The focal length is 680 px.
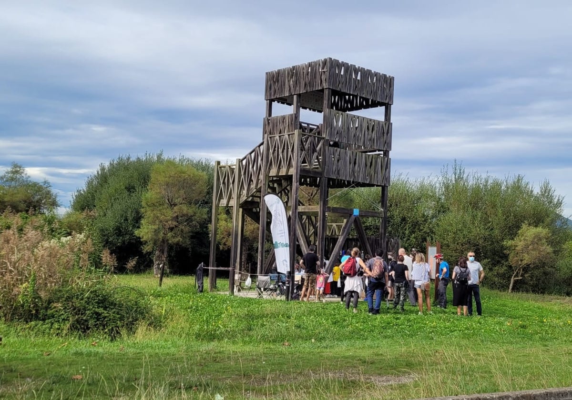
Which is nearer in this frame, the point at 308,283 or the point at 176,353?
the point at 176,353

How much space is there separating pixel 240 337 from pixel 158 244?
104 feet

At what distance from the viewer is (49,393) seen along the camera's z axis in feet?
23.9

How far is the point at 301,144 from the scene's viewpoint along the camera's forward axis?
23578 millimetres

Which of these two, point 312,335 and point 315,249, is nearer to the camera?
point 312,335

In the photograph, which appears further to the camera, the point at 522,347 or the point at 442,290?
the point at 442,290

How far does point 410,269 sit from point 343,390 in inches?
539

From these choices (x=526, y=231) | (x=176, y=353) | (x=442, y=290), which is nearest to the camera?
(x=176, y=353)

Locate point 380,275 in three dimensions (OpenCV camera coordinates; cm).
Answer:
(232, 185, 1686)

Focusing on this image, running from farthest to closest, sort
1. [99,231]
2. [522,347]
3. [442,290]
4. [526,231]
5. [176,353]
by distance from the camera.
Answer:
[99,231]
[526,231]
[442,290]
[522,347]
[176,353]

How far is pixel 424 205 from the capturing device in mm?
43375

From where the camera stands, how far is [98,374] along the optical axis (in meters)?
8.25

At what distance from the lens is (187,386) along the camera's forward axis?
305 inches

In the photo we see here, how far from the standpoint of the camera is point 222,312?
52.5 feet

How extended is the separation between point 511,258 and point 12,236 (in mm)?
30952

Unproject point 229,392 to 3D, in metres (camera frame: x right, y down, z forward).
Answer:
(-0.63, 2.12, 7.55)

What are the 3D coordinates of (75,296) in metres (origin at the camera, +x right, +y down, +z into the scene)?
(-3.96, 1.81, 12.86)

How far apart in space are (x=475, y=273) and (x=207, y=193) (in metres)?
32.0

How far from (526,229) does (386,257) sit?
1482 centimetres

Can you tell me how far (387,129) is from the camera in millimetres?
26375

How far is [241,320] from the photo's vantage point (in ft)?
47.8

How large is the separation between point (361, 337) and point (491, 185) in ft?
101

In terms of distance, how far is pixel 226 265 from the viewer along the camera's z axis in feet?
159
